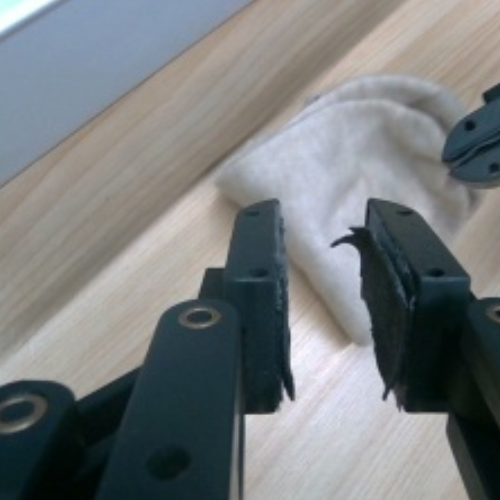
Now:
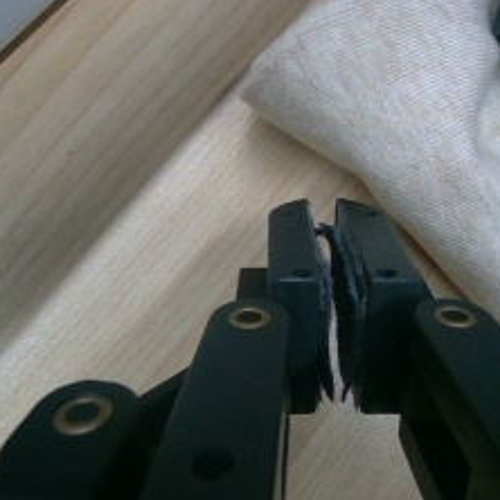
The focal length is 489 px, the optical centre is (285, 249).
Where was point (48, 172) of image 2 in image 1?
[92, 208]
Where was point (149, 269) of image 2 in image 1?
[149, 274]
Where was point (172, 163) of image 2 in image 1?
[169, 211]
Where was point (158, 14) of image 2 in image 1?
[170, 119]
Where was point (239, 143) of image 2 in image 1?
[212, 203]
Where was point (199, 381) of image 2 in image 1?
on the gripper
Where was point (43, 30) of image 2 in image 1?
[97, 120]
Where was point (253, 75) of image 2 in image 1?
[228, 169]
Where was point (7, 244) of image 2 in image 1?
[62, 249]
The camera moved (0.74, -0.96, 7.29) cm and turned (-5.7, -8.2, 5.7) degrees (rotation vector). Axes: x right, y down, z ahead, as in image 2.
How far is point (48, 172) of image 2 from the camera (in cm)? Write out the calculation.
Same point in image 1: (92, 208)
Lens distortion: small
With the camera's turn undone = (92, 208) rotated by (5.7, 8.2, -5.7) degrees = (162, 177)
Disparity in x = 162 - 48 = 114 px
Pixels from centre = 162 - 285 = -123 px
Depth = (focal length × move right - pixels from centre × move ahead) / disparity = (489 × 0.74 - (-123) × 7.29) / 114 = (361.86 - (-896.67)) / 114 = 1258.53 / 114 = 11.0 cm
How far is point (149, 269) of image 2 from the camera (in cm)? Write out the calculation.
Same point in image 1: (149, 274)
Lens distortion: small
With the camera's turn undone = (149, 274) rotated by (5.7, 8.2, -5.7) degrees = (223, 235)
Disparity in x = 223 - 149 = 74 px
Pixels from centre = 223 - 285 = -62 px
Depth = (focal length × move right - pixels from centre × move ahead) / disparity = (489 × 0.74 - (-62) × 7.29) / 74 = (361.86 - (-451.98)) / 74 = 813.84 / 74 = 11.0 cm
